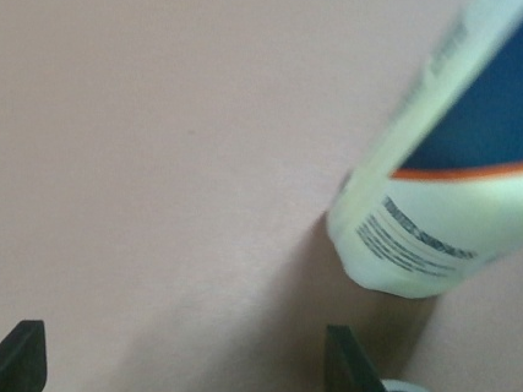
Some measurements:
Does the end effector have to travel left to line up with the can at <482, 156>? Reply YES or NO.
=> NO
Work out how far the can at <482, 156> is from the camera's viewpoint. A rough figure will do.
=> about 14 cm
